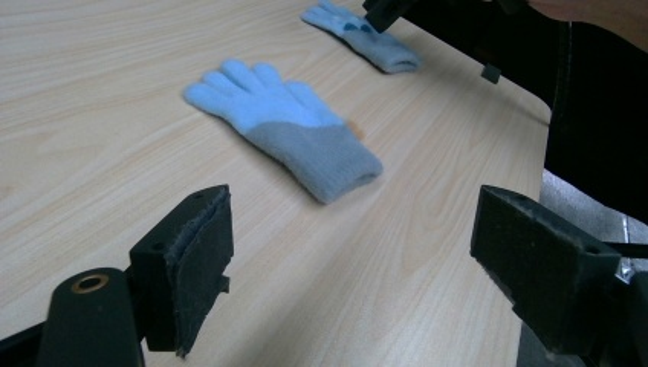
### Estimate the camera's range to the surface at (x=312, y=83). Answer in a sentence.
The surface at (x=312, y=83) has a depth from the camera of 273 mm.

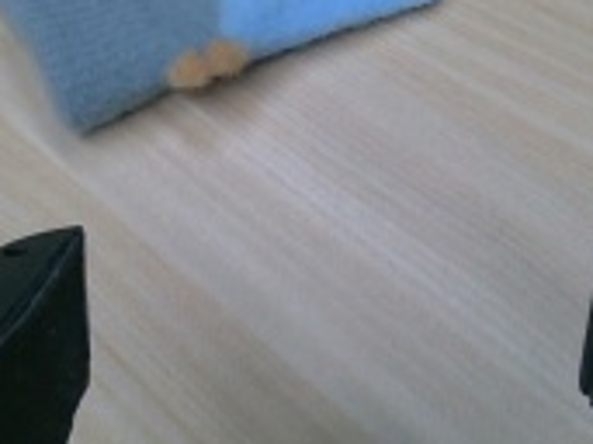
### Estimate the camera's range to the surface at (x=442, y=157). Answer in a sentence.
The surface at (x=442, y=157) has a depth from the camera of 175 mm.

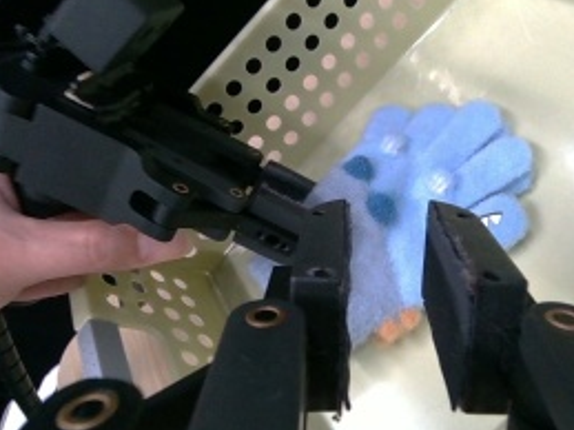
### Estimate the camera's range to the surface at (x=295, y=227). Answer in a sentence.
The surface at (x=295, y=227) has a depth from the camera of 187 mm.

